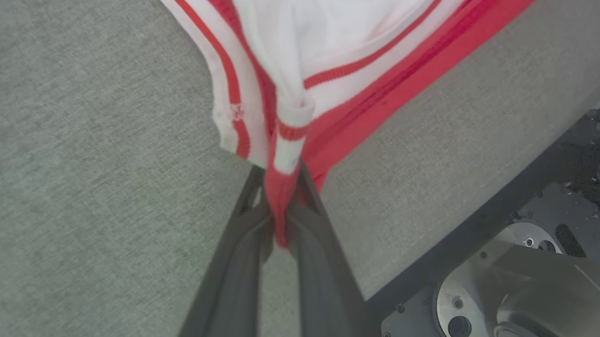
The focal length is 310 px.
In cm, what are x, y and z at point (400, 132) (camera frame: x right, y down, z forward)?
(4.6, -1.7, 14.3)

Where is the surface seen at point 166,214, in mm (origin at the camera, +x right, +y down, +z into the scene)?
(-55, 19, 129)

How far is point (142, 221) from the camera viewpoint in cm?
12.8

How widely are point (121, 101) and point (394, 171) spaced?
12.1cm

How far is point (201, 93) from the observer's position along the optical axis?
0.127m

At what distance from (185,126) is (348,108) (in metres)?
0.069

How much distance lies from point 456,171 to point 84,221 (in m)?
0.164

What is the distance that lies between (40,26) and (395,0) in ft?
0.489

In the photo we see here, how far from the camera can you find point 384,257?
0.485 feet

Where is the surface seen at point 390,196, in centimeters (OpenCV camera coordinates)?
(4.1, 1.3, 14.5)

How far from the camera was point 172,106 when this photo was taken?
0.413ft

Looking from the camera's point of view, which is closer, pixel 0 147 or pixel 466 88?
pixel 0 147

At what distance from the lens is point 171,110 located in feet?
0.414

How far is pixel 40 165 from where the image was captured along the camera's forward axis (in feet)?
0.396

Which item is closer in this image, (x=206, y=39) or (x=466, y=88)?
(x=206, y=39)

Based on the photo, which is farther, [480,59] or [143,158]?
[480,59]

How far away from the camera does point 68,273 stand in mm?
126

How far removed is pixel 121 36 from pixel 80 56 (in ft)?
0.060

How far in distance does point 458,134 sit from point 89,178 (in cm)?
16.3

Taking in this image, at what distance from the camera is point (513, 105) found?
0.151 meters

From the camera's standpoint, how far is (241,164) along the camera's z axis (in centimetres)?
13.2
